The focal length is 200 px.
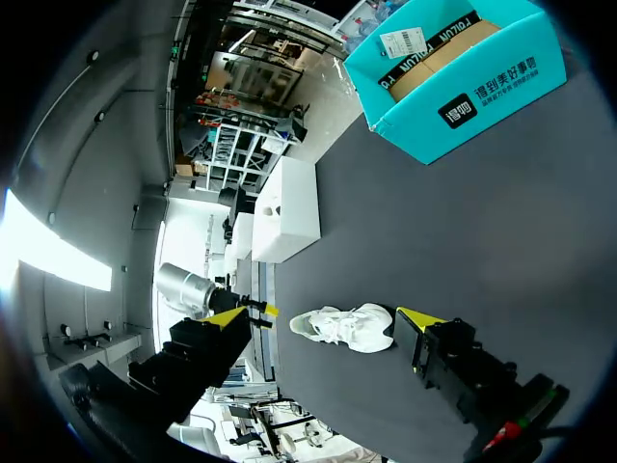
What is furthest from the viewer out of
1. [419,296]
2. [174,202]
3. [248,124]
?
[174,202]

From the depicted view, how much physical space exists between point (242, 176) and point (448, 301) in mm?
4647

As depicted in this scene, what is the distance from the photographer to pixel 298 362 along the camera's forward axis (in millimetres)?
701

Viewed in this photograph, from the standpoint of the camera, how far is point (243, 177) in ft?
13.732

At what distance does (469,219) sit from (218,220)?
4842 mm

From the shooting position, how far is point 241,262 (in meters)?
2.002

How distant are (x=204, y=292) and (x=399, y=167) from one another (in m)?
0.575

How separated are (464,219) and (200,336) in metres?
0.357

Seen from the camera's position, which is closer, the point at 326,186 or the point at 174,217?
the point at 326,186

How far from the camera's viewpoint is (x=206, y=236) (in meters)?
3.741

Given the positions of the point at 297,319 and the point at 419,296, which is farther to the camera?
the point at 297,319

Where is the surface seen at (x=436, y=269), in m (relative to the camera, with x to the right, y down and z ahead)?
(0.197, 0.056, 0.310)

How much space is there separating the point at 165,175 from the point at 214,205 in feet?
5.344

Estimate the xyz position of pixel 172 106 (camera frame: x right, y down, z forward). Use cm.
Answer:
(-291.3, -252.2, 245.3)

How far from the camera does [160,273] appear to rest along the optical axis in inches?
17.72

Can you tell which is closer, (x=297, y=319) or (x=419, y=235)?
(x=419, y=235)

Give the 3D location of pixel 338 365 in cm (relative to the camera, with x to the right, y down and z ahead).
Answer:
(4.5, 36.1, 49.1)

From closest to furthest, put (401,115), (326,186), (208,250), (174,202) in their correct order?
(401,115) → (326,186) → (208,250) → (174,202)

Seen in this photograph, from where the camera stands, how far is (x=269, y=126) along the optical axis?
2.955 metres

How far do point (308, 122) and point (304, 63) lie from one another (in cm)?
231.0

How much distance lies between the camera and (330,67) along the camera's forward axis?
2616 millimetres

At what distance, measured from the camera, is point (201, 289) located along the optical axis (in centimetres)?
46.5

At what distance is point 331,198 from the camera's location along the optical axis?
630mm
